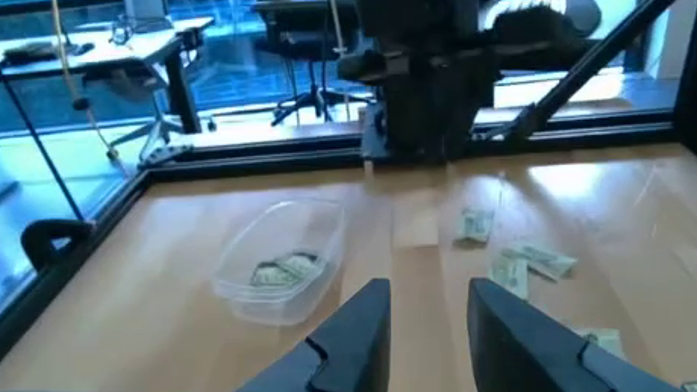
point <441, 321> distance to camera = 39 centimeters.
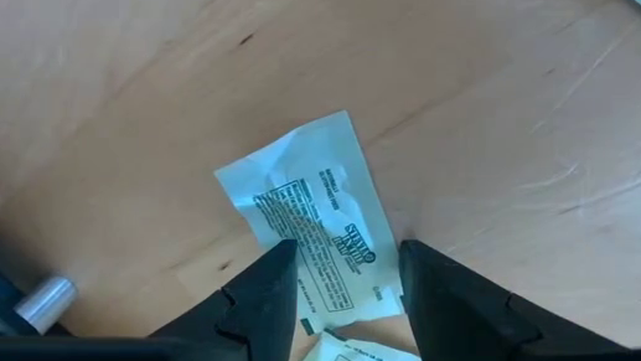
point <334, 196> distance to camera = 10 centimeters.
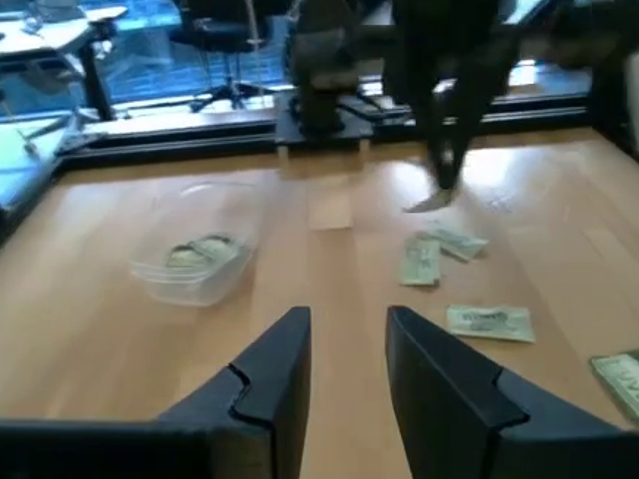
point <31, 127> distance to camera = 294 centimeters.
